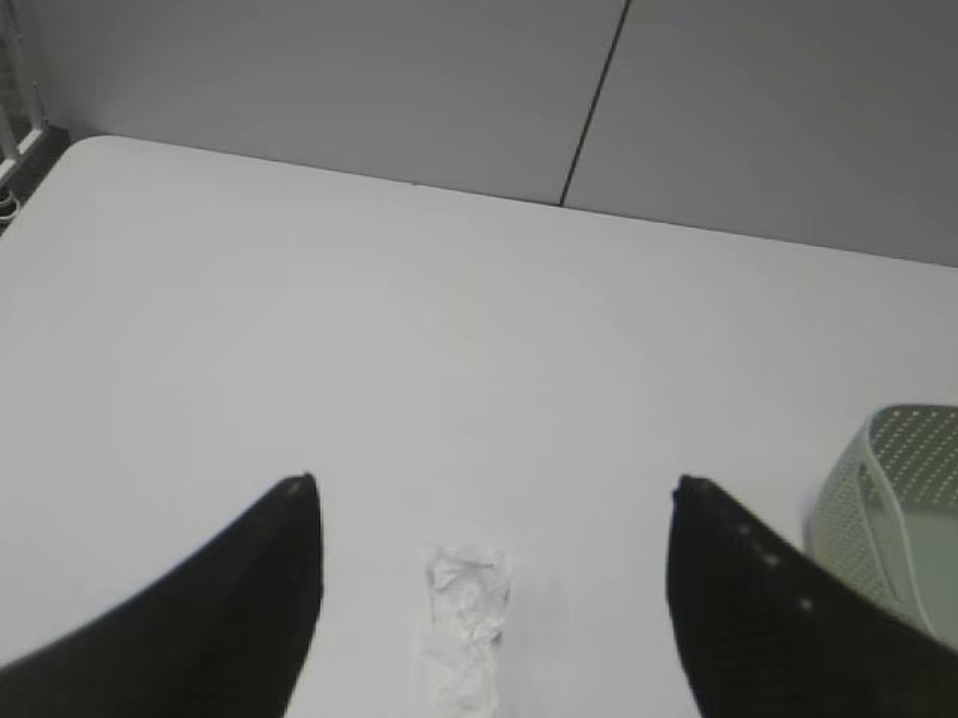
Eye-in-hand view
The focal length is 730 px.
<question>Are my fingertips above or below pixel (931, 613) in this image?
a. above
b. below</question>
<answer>a</answer>
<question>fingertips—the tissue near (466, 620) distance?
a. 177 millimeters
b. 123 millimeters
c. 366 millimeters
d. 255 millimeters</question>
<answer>d</answer>
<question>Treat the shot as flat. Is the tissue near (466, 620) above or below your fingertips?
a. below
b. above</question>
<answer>a</answer>
